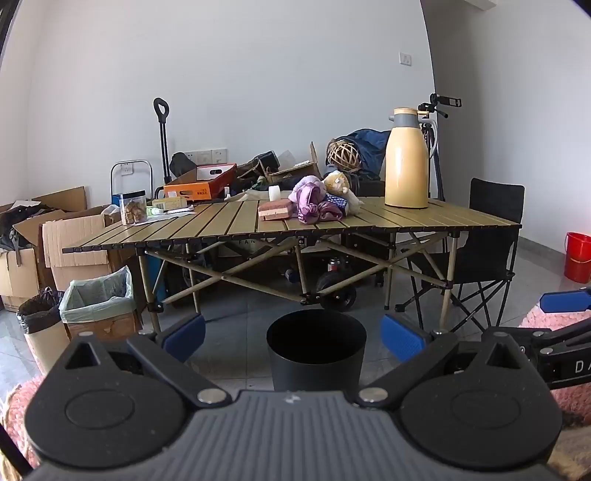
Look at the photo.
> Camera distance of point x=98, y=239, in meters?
0.545 m
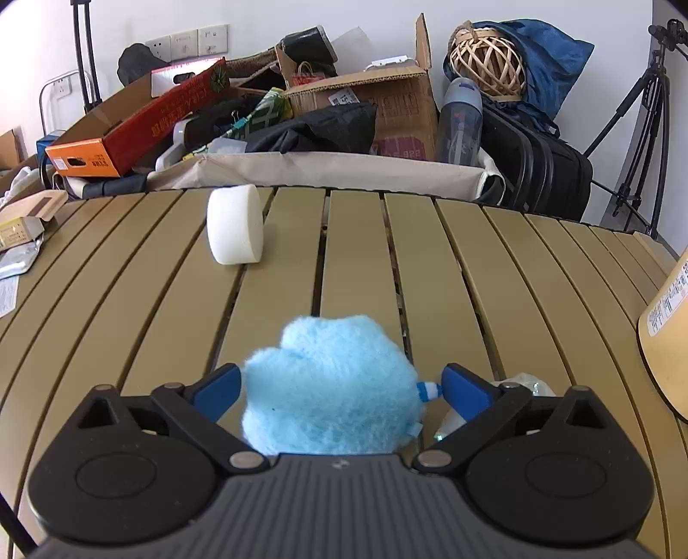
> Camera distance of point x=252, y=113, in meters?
0.439 m
